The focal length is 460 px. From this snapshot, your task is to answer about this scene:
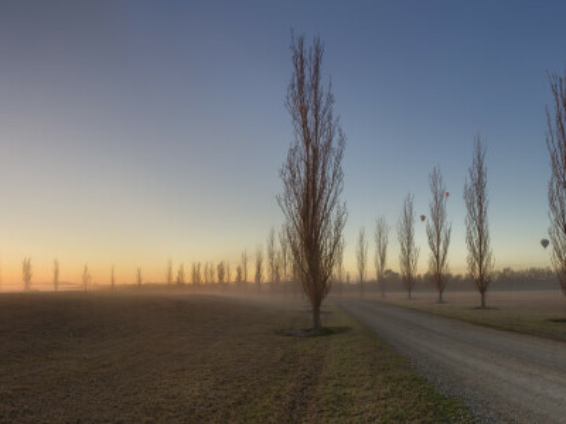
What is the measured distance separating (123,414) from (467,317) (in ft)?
74.4

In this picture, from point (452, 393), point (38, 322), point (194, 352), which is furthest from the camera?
point (38, 322)

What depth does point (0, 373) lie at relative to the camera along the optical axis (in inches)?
550

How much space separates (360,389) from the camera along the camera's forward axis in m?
9.87

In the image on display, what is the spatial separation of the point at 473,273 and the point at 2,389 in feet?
122

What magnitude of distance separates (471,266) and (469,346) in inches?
1088

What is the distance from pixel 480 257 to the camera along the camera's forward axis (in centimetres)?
3988

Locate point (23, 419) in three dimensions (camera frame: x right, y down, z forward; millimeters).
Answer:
(-4633, 3819, 9285)

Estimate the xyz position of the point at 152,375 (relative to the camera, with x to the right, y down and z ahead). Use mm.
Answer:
(-3281, 4306, 12749)

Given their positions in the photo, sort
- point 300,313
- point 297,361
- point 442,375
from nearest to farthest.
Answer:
point 442,375 < point 297,361 < point 300,313

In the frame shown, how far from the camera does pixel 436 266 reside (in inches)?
1934

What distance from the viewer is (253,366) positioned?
1318 cm

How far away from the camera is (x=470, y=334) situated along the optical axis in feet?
62.0

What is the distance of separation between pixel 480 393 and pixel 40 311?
28233 mm

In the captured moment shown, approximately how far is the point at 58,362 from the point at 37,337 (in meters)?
7.08

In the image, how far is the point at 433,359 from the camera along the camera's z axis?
43.1 feet

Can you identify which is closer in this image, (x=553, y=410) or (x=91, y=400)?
(x=553, y=410)

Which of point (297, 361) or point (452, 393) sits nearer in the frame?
point (452, 393)

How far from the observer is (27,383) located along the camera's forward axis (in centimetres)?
1248

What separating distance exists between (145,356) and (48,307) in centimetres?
1939

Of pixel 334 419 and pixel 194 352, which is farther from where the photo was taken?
pixel 194 352

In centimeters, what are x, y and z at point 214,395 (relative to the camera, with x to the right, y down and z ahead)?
(-135, 392, 1014)

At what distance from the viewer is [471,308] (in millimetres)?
34997
